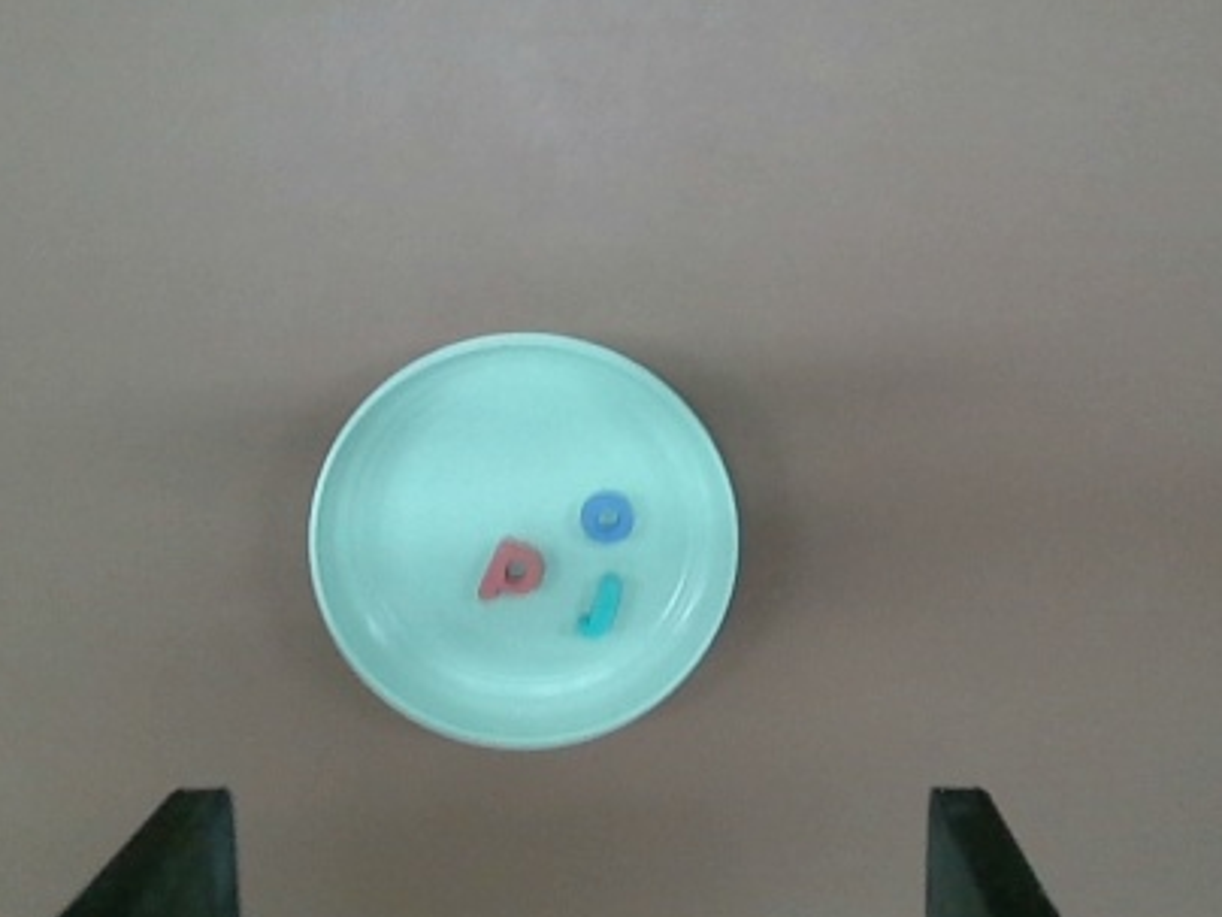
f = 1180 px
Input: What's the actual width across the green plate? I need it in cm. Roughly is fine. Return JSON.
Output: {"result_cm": 20}
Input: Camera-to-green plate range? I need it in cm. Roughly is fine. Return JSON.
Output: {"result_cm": 56}
